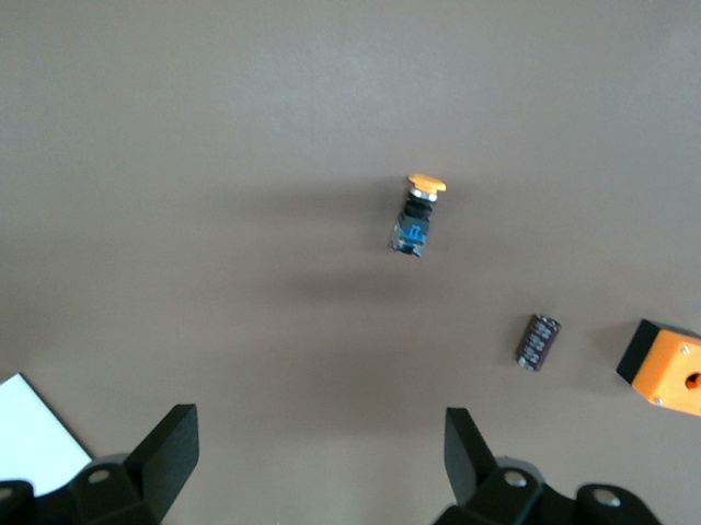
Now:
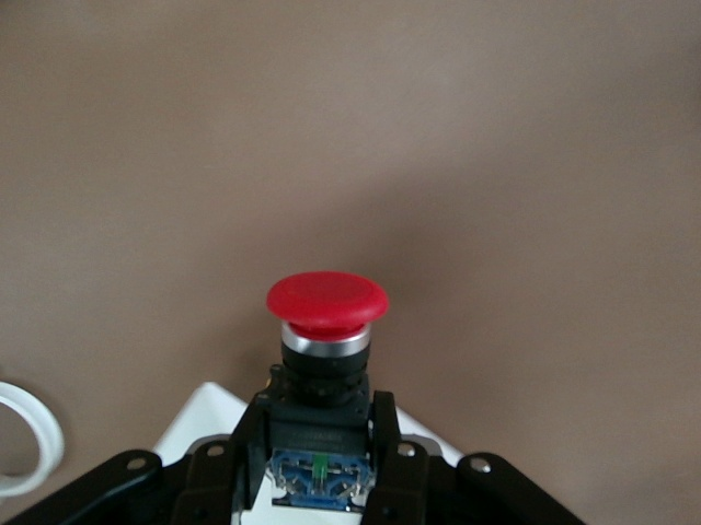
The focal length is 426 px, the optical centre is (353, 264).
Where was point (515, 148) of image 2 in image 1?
[200, 202]
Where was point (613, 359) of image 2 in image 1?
[245, 415]
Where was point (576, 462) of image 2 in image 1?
[194, 490]
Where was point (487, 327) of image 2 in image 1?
[140, 348]
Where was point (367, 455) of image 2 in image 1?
moved
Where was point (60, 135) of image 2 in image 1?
out of view
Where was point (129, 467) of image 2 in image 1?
on the gripper
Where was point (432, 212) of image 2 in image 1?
[111, 228]
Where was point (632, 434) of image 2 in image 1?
[246, 482]
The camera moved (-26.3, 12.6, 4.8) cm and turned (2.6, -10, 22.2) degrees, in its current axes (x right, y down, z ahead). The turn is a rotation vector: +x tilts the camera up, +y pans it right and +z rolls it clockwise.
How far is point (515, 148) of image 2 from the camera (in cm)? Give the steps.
In image 1: (200, 202)
Lens distortion: small
Without the rotation = (200, 202) rotated by (-2.6, 10, -22.2) degrees = (271, 269)
Disparity in x = 271 - 515 = -244 px
Pixels from centre = 271 - 353 = -82 px
Depth = (focal length · move right - pixels from centre · move ahead) / disparity = (426 · (-26.3) - (-82) · 4.8) / (-244) = (-11203.8 - (-393.6)) / (-244) = -10810.2 / (-244) = 44.3 cm
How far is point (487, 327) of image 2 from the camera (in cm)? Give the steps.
In image 1: (140, 348)
Lens distortion: small
Without the rotation = (140, 348) rotated by (-2.6, 10, -22.2) degrees = (270, 420)
Disparity in x = 270 - 487 = -217 px
Pixels from centre = 270 - 353 = -83 px
Depth = (focal length · move right - pixels from centre · move ahead) / disparity = (426 · (-26.3) - (-83) · 4.8) / (-217) = (-11203.8 - (-398.4)) / (-217) = -10805.4 / (-217) = 49.8 cm
